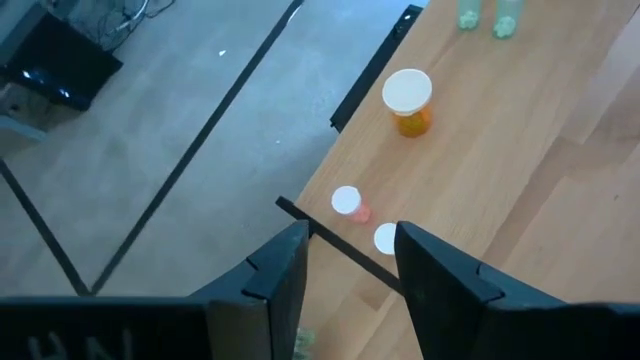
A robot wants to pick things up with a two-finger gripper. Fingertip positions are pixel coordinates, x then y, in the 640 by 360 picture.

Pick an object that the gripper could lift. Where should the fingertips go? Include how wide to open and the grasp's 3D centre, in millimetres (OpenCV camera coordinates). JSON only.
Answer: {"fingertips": [[337, 225], [370, 189]], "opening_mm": 47, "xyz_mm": [31, 24, 314]}

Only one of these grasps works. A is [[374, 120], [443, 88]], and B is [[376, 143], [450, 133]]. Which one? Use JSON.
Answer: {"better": "A", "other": "slips"}

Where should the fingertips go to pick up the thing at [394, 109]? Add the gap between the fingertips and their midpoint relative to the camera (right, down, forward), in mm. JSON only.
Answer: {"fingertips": [[377, 113], [443, 100]], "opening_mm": 65, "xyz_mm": [86, -76, 320]}

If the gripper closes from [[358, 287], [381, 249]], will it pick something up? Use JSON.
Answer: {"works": false, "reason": "finger_hits_object"}

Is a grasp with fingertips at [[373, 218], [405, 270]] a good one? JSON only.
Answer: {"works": true}

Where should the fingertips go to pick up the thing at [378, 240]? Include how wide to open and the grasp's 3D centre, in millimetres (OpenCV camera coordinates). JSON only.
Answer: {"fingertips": [[368, 241], [407, 242]], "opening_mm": 34, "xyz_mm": [59, 54, 293]}

